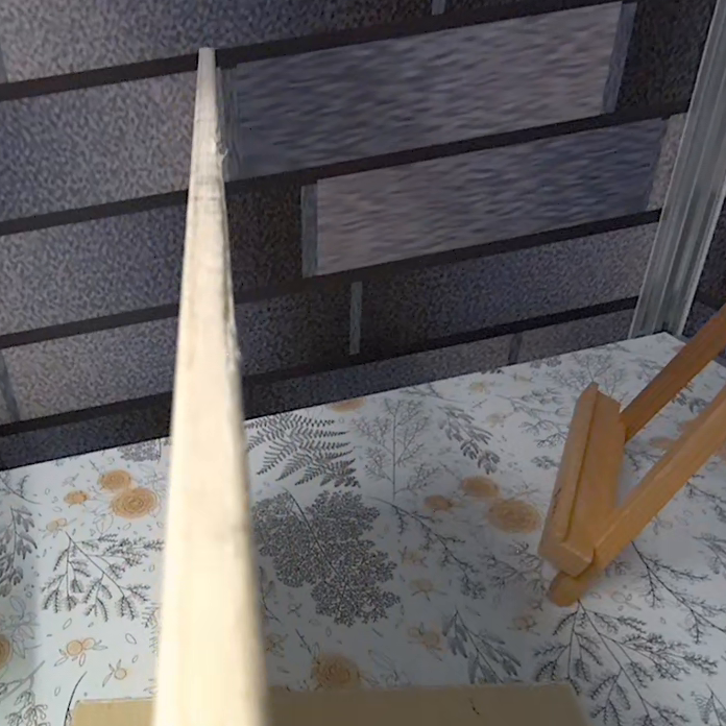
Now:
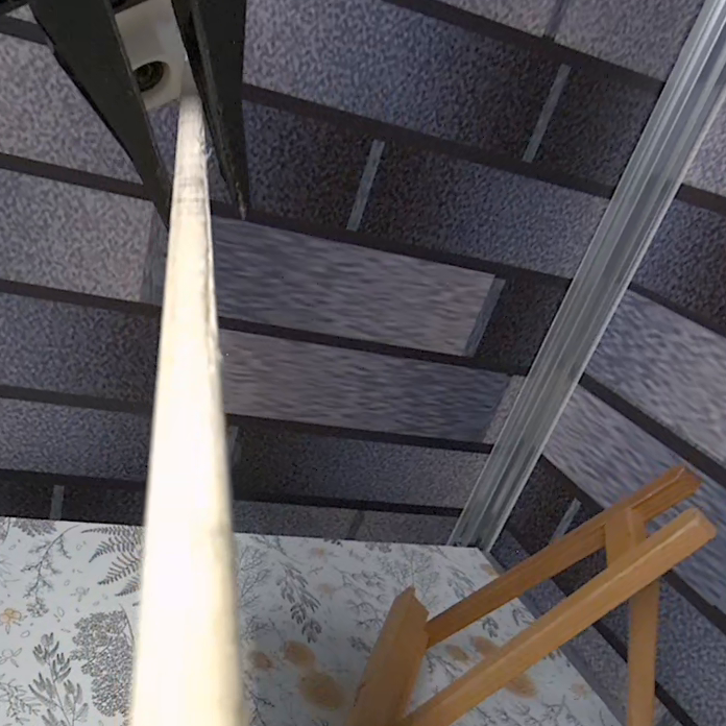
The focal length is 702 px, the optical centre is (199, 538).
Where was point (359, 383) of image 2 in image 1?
[485, 187]
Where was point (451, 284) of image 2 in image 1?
[570, 32]
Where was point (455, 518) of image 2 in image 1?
[631, 310]
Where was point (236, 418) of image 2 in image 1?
[358, 271]
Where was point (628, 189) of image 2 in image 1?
out of view
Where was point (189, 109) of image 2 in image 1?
moved
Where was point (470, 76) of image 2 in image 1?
out of view
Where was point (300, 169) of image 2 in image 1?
out of view
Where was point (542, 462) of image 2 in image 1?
out of view
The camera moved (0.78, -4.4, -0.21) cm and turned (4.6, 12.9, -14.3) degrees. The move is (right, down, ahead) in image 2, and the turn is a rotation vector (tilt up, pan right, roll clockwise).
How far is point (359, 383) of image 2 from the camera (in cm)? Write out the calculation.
In image 1: (485, 187)
Lens distortion: small, but non-square pixels can throw off triangulation
Estimated depth ≈ 72.5 cm
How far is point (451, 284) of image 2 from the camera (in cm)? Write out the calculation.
In image 1: (570, 32)
Lens distortion: small, but non-square pixels can throw off triangulation
Estimated depth ≈ 68.4 cm
